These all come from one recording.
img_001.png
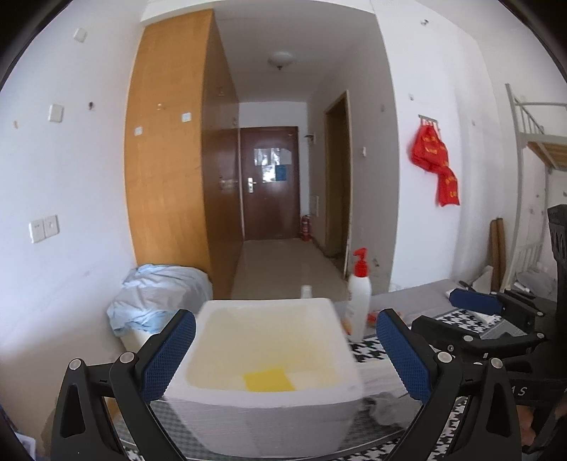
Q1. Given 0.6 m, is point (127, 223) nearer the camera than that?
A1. no

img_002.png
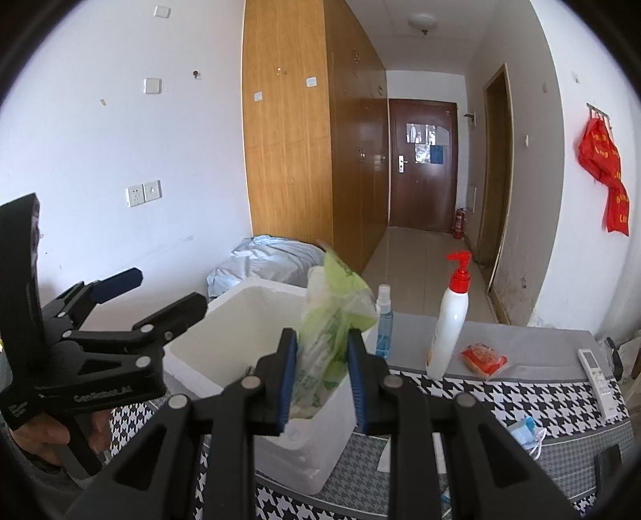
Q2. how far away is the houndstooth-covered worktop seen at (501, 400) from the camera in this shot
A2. roughly 0.26 m

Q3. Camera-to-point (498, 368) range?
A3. roughly 0.30 m

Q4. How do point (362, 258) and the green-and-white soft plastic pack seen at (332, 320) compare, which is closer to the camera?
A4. the green-and-white soft plastic pack seen at (332, 320)

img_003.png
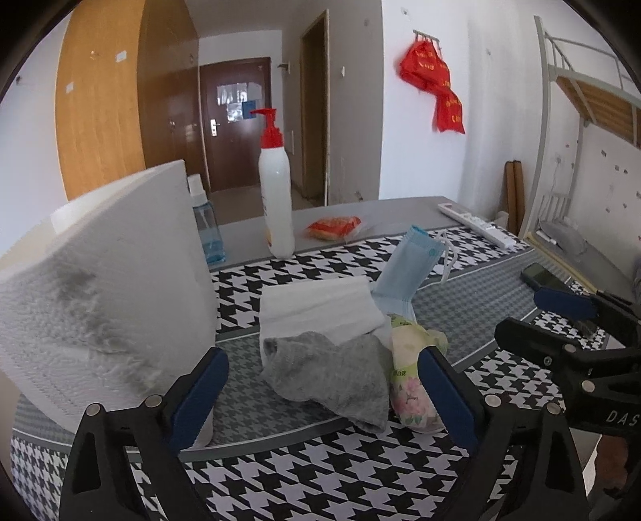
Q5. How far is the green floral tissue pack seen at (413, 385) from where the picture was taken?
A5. roughly 0.15 m

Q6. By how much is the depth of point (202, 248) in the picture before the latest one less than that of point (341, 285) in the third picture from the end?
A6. 0.98 m

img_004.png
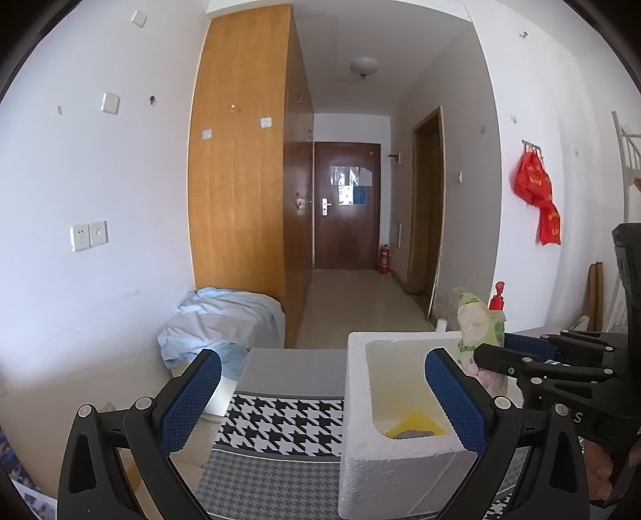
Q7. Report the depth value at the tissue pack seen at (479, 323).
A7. roughly 0.16 m

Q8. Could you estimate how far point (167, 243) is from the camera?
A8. roughly 1.10 m

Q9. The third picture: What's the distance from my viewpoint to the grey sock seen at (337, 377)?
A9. roughly 0.15 m

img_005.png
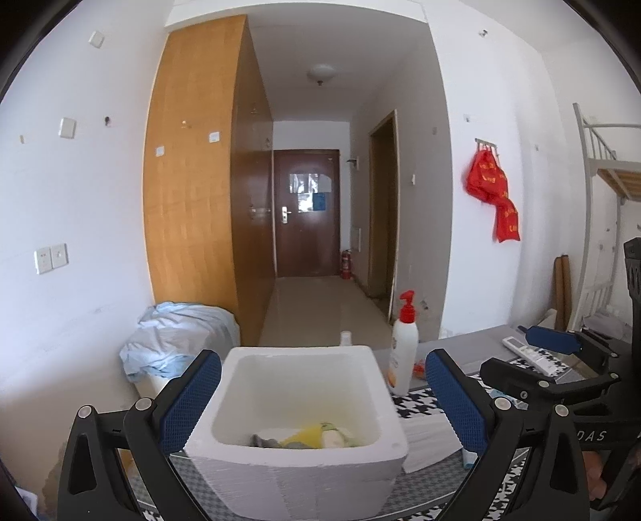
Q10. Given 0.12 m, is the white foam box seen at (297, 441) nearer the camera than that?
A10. no

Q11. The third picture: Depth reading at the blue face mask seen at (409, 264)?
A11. roughly 0.22 m

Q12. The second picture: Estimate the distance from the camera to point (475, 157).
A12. roughly 2.44 m

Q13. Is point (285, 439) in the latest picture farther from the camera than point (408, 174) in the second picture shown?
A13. no

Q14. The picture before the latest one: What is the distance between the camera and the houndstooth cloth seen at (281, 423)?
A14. roughly 0.33 m

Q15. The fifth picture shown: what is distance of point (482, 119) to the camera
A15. roughly 1.12 m

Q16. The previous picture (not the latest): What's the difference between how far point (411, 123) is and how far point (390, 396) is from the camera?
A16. roughly 2.13 m

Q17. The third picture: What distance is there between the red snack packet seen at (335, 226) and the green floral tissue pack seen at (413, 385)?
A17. roughly 0.27 m

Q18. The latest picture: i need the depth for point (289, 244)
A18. roughly 3.83 m

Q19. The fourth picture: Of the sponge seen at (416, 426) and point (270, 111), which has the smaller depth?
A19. the sponge seen at (416, 426)

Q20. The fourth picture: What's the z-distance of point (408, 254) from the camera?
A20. roughly 2.87 m

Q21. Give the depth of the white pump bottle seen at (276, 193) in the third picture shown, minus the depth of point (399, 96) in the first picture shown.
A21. -0.80 m

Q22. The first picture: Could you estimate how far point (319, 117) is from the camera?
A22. roughly 2.78 m

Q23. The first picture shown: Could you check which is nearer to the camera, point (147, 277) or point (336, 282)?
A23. point (147, 277)

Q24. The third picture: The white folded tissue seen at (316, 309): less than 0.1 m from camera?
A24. no

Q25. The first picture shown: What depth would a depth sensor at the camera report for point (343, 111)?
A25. roughly 2.15 m

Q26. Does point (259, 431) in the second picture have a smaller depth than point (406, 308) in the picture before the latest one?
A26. yes

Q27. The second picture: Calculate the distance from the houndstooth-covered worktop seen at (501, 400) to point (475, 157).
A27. roughly 3.23 m

